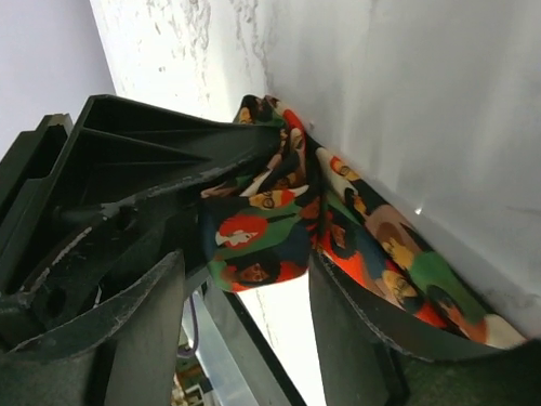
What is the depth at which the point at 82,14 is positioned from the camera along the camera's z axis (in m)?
0.630

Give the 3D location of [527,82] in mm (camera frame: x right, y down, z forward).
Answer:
(52, -24, 88)

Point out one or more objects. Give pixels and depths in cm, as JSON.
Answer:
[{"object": "strip", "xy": [395, 266], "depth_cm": 14.0}]

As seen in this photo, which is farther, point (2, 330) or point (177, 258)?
point (177, 258)

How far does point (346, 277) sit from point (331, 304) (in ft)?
0.037

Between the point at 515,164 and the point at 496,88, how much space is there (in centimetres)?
1.7

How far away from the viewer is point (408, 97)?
118 millimetres

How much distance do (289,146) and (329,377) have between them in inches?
3.66

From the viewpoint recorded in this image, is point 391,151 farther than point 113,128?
No

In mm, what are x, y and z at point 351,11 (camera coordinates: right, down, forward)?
(24, -57, 126)

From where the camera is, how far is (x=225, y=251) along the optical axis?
0.156 meters

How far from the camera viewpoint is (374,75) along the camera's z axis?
127 millimetres

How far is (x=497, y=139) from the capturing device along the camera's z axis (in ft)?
0.323

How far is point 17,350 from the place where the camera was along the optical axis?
2.59 inches

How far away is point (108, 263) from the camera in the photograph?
0.431 feet

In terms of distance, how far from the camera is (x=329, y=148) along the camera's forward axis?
164 mm

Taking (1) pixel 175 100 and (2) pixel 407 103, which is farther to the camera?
(1) pixel 175 100

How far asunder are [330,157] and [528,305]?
80mm
